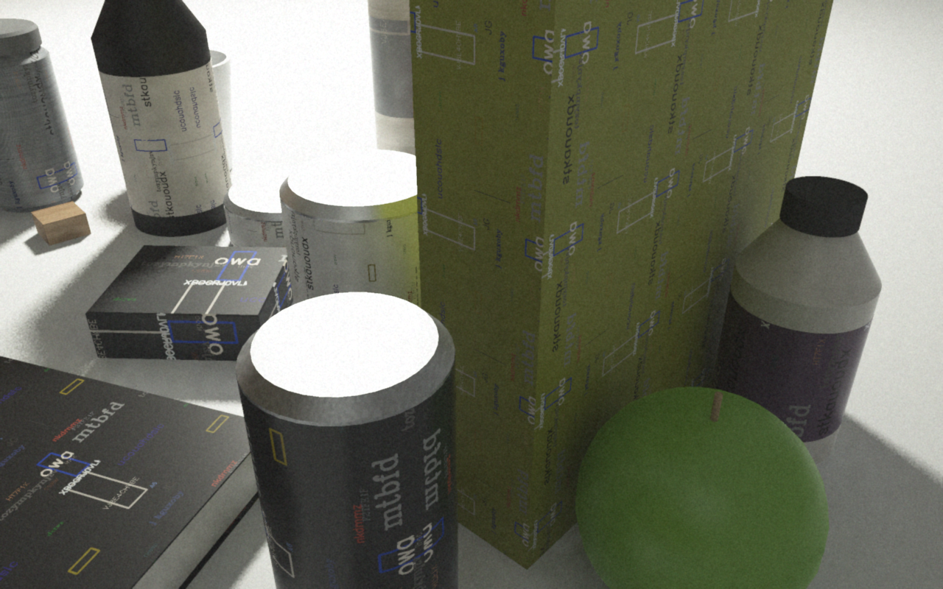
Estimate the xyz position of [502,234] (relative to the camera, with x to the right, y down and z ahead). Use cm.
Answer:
(0.9, -1.8, 23.9)

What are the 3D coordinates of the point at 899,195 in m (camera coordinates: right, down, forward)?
(0.323, -0.075, 0.600)

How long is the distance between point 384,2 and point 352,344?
1.516 feet

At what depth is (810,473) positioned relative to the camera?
0.827 feet

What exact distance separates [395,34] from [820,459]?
0.423 metres

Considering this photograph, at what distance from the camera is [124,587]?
26.2 centimetres

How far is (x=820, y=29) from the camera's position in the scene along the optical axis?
1.090 ft

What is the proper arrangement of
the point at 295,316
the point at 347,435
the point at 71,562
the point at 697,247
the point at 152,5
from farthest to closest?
the point at 152,5 → the point at 697,247 → the point at 71,562 → the point at 295,316 → the point at 347,435

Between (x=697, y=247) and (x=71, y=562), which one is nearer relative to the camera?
(x=71, y=562)

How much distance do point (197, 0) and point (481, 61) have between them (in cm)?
120.2

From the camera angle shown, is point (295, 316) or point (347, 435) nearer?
point (347, 435)

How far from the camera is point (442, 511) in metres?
0.205

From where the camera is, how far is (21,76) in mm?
531

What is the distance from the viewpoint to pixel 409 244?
0.300m

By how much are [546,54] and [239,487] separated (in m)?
0.213

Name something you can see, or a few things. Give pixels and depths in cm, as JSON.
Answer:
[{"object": "block", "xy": [61, 223], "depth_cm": 53.0}, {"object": "box", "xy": [189, 302], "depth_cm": 41.2}]

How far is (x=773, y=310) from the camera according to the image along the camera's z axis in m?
0.314

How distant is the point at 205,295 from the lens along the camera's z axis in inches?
16.44
